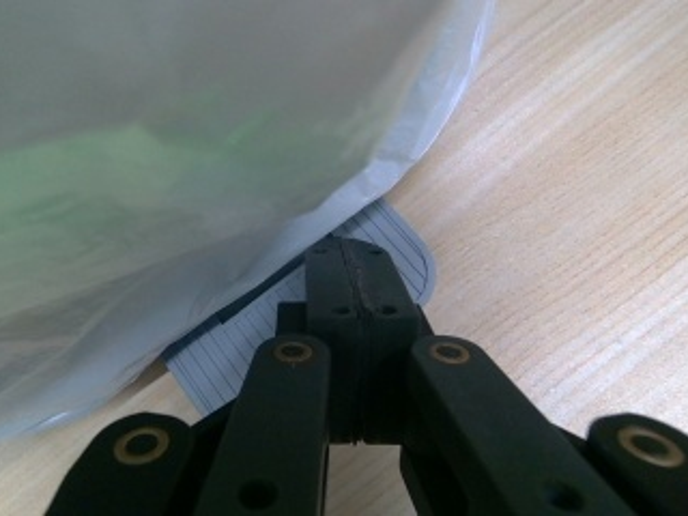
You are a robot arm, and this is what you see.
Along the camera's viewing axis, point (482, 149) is 14cm out.
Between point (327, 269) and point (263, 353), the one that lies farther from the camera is point (327, 269).
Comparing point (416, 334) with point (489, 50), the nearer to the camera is point (416, 334).
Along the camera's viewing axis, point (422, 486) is 7cm out.
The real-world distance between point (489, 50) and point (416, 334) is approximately 12cm.
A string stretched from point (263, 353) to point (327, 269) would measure 3cm.
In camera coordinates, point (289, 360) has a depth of 7cm.
